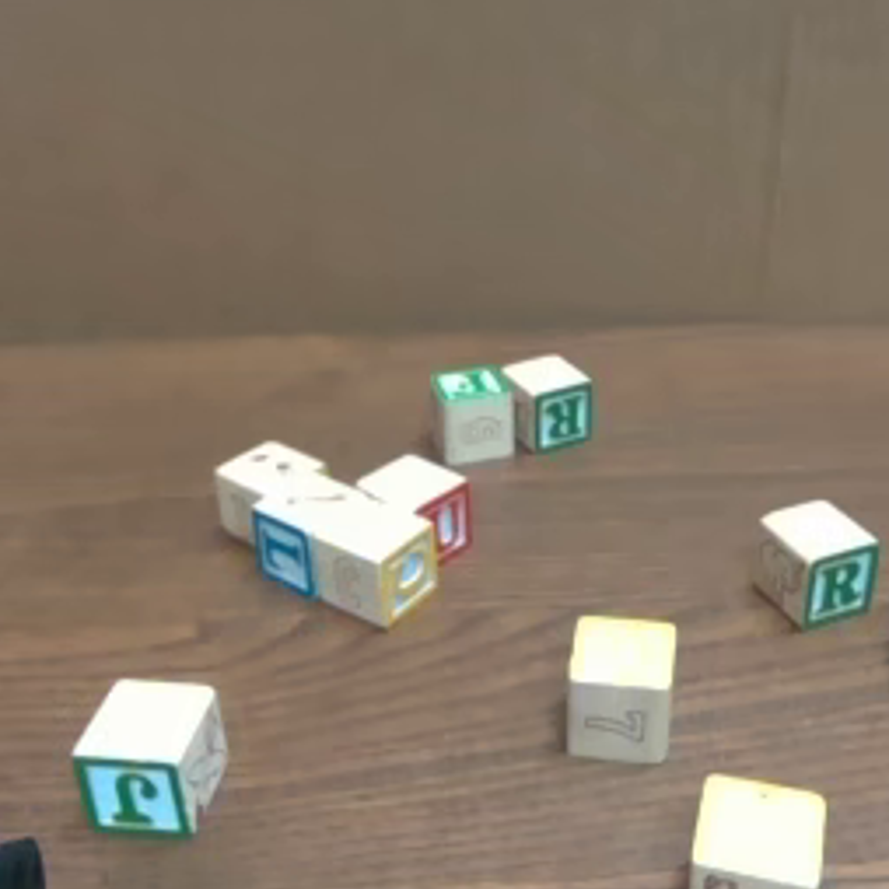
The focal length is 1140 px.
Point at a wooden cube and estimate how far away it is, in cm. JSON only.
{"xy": [155, 747], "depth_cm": 30.1}
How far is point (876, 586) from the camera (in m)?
0.42
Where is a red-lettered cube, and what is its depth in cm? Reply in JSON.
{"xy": [411, 484], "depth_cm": 41.9}
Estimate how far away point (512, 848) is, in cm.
31.0
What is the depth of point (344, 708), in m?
0.36
